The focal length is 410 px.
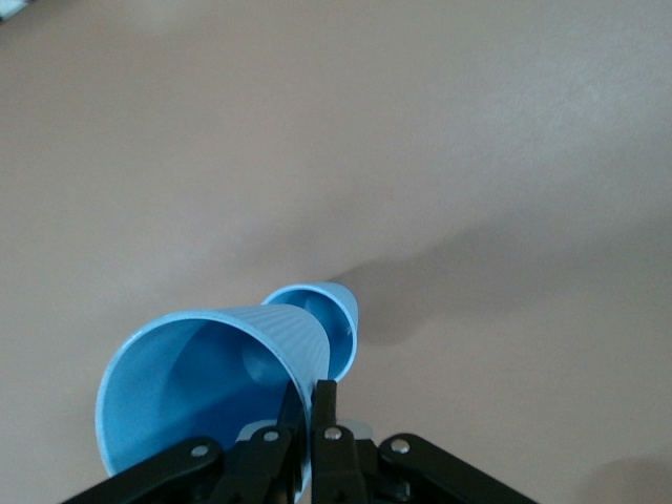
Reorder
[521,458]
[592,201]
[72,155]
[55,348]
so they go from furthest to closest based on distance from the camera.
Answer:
[55,348] > [72,155] > [521,458] > [592,201]

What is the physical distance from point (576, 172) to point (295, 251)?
27.0cm

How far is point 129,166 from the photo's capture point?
0.438 m

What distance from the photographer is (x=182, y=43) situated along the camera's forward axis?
416 millimetres

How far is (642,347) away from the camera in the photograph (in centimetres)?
35.9

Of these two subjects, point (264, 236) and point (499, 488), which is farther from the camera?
point (264, 236)

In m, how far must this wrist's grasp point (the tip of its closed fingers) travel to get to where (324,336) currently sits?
0.076

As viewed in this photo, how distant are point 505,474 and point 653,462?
12.8cm

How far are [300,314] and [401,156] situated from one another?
21.3 cm

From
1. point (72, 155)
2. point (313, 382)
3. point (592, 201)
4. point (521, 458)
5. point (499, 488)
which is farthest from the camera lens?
point (72, 155)

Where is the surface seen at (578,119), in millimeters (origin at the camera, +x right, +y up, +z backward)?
(210, 118, -353)

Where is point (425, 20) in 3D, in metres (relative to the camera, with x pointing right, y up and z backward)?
(0.080, 0.214, -0.370)

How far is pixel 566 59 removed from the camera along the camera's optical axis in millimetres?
350

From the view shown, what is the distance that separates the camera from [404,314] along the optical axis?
39.7cm

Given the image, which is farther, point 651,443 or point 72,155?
point 72,155

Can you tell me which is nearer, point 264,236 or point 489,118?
point 489,118

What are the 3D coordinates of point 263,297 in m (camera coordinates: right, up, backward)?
(-0.079, -0.046, -0.423)

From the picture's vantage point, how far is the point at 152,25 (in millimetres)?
420

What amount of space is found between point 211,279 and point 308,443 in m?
0.321

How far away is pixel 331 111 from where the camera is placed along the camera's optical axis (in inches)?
15.47

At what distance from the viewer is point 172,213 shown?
434 mm

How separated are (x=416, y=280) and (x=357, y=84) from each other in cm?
19.6

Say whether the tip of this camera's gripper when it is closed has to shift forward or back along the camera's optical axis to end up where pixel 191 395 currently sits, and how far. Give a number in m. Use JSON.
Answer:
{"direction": "forward", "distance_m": 0.030}

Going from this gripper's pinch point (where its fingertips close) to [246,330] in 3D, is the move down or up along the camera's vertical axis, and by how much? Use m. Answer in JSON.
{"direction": "up", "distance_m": 0.034}

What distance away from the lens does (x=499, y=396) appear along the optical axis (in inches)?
15.24

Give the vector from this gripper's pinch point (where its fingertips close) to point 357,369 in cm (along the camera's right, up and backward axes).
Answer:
(3.0, -5.7, -24.7)

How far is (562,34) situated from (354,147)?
0.204 meters
